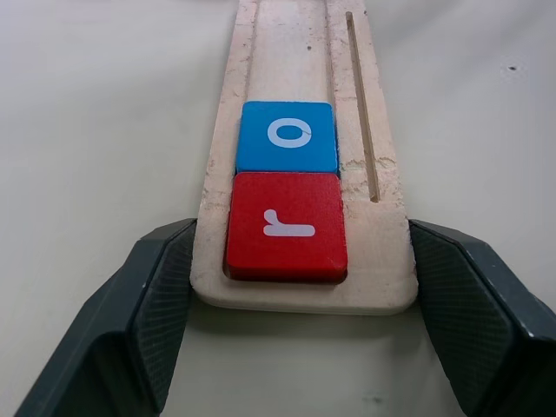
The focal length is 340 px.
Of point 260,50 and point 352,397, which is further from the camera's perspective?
point 260,50

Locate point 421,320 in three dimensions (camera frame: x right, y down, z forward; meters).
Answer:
(0.039, 0.029, 0.091)

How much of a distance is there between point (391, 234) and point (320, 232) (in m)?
0.022

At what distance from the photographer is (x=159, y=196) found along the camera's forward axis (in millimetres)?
118

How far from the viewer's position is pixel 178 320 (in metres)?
0.080

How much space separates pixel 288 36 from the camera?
159 millimetres

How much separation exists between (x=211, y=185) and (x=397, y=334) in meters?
0.070

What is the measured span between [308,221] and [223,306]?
32 mm

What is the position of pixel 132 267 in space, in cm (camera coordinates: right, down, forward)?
(-2.9, 1.1, 6.8)

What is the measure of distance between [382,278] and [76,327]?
0.229 feet

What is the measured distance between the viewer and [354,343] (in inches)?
3.52

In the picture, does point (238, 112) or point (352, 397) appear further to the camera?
point (238, 112)

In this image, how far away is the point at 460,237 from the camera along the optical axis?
0.256 feet

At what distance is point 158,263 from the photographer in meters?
0.070

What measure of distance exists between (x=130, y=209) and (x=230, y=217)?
0.140ft

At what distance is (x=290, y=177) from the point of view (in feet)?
0.337

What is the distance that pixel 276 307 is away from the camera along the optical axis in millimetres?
90

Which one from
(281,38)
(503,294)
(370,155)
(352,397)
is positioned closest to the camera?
(503,294)

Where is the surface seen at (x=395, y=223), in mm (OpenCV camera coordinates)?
(34, 4, 98)

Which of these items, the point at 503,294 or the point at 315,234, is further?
the point at 315,234

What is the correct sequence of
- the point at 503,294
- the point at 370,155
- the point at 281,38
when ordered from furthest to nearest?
the point at 281,38
the point at 370,155
the point at 503,294

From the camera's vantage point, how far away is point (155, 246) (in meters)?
0.074

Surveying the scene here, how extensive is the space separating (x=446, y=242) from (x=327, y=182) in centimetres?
3.7
